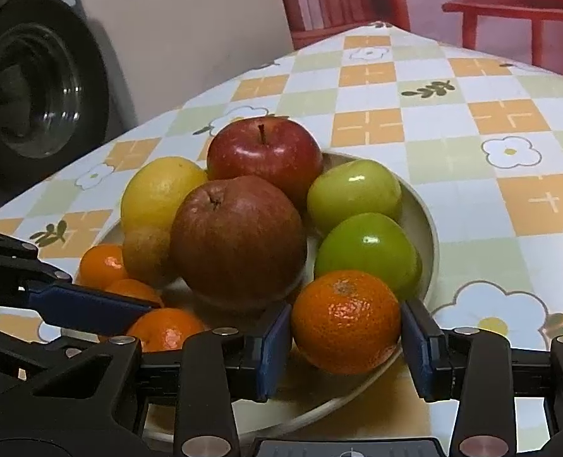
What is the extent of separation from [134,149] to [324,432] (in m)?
0.33

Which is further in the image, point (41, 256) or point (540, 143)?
point (41, 256)

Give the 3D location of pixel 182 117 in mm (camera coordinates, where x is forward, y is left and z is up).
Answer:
(458, 101, 109)

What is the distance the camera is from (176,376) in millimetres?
96

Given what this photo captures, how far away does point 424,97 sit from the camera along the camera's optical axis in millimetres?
378

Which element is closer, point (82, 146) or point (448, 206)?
point (448, 206)

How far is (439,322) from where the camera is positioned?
8.04 inches

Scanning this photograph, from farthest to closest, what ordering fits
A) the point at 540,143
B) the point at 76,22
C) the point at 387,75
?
the point at 76,22 → the point at 387,75 → the point at 540,143

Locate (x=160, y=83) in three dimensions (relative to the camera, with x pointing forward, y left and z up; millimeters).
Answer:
(1282, 356, 407)

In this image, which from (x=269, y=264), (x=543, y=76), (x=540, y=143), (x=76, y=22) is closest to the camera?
(x=269, y=264)

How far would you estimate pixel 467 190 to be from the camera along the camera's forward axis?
0.27m

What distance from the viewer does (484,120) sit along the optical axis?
1.076ft

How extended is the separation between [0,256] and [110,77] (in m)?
1.27

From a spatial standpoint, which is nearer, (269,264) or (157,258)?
(269,264)

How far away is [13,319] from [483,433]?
309 millimetres

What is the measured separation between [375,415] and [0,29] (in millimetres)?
1069

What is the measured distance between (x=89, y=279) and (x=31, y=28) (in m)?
1.00

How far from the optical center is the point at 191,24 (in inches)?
44.94

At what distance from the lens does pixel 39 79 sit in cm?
108.4

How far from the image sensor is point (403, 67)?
1.426 ft

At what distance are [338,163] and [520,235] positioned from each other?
114mm

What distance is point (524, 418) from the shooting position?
0.15 metres

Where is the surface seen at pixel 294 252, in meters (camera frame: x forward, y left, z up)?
(0.211, -0.006, -0.011)
